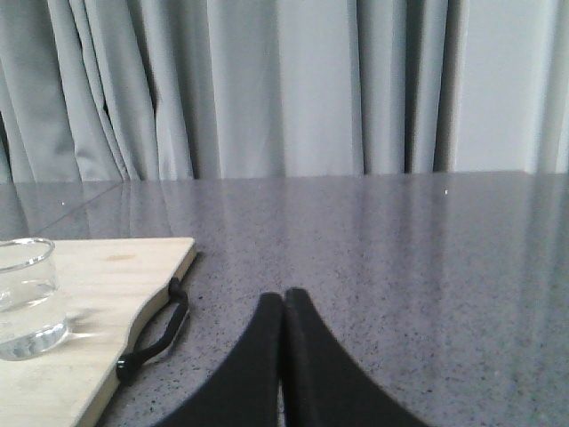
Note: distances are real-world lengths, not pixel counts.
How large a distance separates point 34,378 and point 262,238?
26.5 centimetres

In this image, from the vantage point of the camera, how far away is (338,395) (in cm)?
7.0

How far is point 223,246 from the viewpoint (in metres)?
0.463

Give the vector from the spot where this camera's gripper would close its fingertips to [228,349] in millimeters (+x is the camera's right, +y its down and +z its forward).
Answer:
(-40, 65, 174)

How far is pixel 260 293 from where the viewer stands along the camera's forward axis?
1.185 ft

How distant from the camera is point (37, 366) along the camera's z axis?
0.843 ft

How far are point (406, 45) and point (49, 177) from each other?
2.117ft

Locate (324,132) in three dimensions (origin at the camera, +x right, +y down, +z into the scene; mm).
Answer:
(62, -120, 725)

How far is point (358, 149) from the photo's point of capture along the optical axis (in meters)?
0.733

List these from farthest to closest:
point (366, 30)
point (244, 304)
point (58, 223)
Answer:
point (366, 30) > point (58, 223) > point (244, 304)

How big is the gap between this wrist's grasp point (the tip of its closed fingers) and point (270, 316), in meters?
0.020

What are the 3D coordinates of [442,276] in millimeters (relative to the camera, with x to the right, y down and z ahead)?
(133, 62, 377)

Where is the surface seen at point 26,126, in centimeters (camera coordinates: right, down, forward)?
(-44.1, -13.0, 74.0)

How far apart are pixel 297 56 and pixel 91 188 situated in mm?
400

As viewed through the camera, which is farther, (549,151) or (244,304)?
(549,151)

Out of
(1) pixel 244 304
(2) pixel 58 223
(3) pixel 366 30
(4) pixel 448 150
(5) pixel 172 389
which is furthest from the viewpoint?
(4) pixel 448 150

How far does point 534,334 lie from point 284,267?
0.671 ft

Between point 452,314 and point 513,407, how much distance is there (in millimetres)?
92

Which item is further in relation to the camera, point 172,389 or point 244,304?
point 244,304

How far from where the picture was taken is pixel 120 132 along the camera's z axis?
72.9 centimetres

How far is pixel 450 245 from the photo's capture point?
44.2 centimetres

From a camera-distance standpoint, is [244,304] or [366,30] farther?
[366,30]

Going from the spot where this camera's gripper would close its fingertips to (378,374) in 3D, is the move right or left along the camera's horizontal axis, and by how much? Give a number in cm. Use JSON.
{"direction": "right", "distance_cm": 5.3}

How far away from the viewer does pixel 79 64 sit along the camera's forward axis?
0.702m

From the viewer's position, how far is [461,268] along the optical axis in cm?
39.0

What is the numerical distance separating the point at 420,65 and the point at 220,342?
1.864ft

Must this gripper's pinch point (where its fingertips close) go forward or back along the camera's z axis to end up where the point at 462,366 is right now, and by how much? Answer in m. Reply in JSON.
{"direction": "forward", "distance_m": 0.147}
